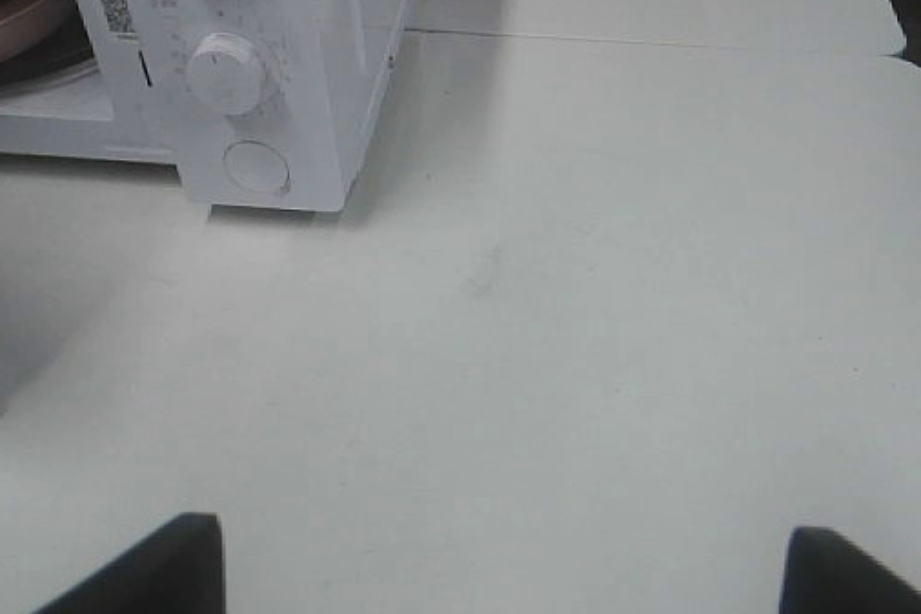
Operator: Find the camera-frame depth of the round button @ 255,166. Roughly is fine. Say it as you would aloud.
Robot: Twenty inches.
